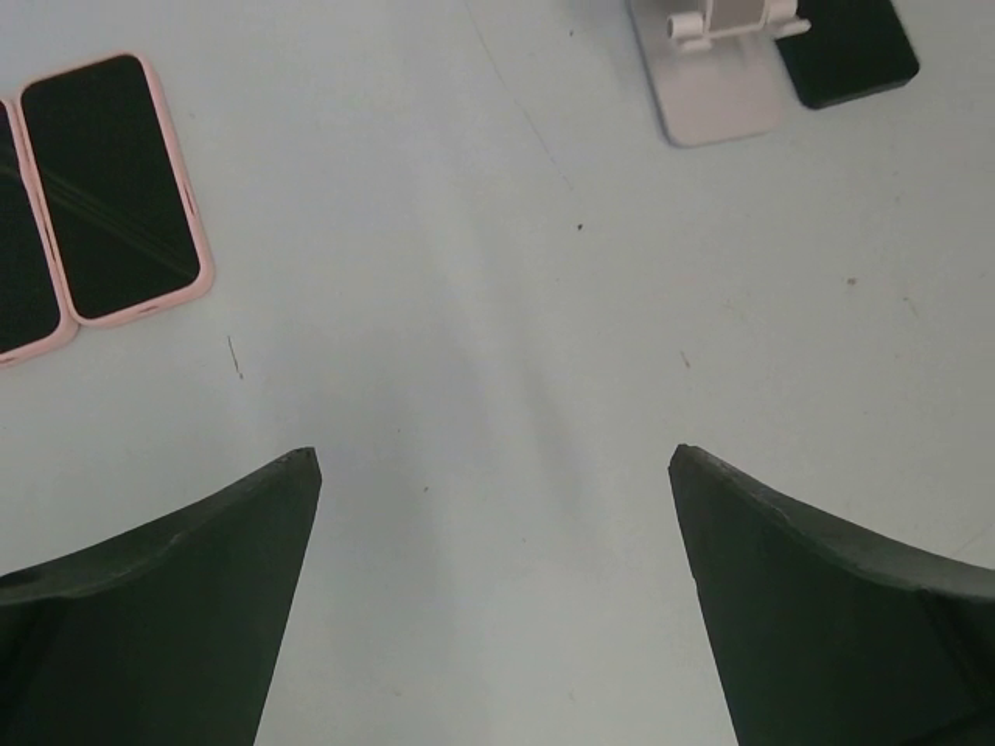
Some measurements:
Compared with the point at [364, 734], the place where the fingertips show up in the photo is higher.
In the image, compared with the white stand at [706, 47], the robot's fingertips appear lower.
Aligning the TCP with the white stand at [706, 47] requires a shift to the right.
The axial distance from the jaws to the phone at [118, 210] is 19 cm.
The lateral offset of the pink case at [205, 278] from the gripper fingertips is 15 cm to the left.
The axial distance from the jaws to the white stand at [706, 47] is 24 cm.
